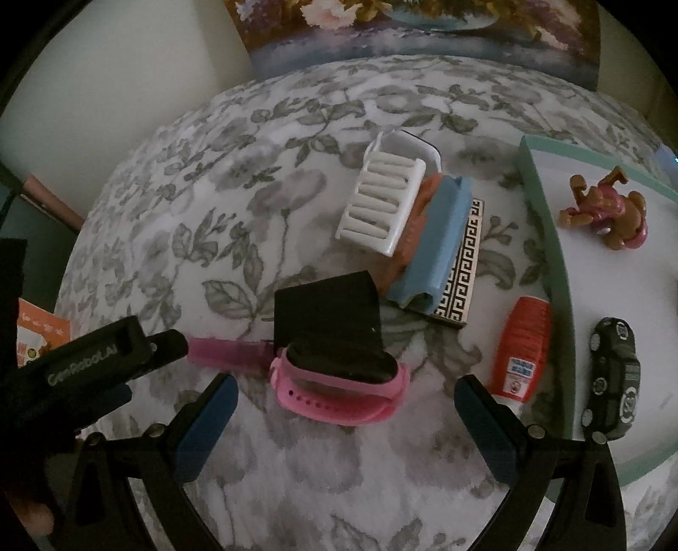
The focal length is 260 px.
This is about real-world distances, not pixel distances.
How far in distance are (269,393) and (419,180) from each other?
0.14 meters

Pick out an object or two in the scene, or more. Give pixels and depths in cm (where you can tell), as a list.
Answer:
- flower painting (423,30)
- black box (326,318): 11.9 cm
- blue bar (438,246): 10.6 cm
- desk (263,178): 20.4 cm
- green-rimmed tray (550,237): 10.8 cm

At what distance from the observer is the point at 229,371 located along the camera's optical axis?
6.01 inches

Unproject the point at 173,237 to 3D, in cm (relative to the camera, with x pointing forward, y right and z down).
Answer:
(21.3, -16.9, -6.0)

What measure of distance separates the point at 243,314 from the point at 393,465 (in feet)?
0.43

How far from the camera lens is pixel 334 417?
0.382 ft

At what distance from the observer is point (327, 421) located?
0.392 ft

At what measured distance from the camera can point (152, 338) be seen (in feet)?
0.37

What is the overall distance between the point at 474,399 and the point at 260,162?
0.803 ft

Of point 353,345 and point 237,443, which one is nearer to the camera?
point 353,345

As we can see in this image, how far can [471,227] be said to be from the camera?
130 millimetres

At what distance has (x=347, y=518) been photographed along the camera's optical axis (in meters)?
0.11

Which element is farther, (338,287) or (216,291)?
(216,291)

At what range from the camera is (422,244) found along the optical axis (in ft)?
0.36

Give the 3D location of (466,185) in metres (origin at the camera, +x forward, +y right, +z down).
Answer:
(0.105, 0.058, -0.053)

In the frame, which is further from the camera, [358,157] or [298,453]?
[358,157]

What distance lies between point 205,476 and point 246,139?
322 mm

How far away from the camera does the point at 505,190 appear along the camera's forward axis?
0.15 m
